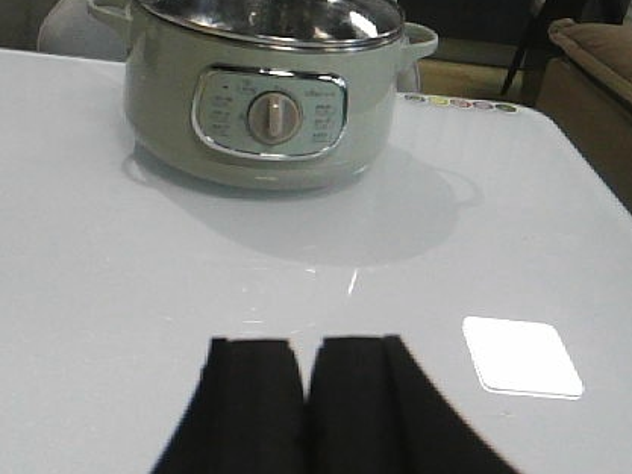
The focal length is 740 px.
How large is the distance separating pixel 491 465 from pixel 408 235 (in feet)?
1.758

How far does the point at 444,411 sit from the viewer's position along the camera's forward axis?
9.6 cm

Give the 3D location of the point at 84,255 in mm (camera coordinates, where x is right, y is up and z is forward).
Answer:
(-165, -13, 529)

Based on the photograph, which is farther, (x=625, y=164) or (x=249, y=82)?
(x=625, y=164)

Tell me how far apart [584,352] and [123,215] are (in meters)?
0.351

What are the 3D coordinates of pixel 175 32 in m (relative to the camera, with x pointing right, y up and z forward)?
(-0.108, 0.157, 0.562)

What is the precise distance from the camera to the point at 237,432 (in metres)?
0.093

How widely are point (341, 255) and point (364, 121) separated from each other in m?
0.119

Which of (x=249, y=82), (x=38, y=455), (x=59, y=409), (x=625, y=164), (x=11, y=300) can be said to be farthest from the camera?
(x=625, y=164)

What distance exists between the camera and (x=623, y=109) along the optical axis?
143.3 centimetres

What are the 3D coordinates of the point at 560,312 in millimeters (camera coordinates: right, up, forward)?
(178, -55, 557)

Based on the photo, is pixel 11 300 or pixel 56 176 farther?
pixel 56 176

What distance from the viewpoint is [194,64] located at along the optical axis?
56.2cm

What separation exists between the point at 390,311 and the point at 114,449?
0.211 meters

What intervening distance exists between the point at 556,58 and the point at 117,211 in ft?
4.546

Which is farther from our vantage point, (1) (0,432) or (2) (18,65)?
(2) (18,65)

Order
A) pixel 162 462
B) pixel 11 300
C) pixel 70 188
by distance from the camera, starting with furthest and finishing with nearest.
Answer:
pixel 70 188 > pixel 11 300 > pixel 162 462

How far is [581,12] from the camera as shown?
80.03 inches

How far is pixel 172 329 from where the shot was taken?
18.60 inches

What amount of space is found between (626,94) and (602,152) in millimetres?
121

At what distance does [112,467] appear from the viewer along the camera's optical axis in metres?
0.382

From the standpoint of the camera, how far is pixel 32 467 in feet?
1.231

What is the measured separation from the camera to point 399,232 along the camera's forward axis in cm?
62.0
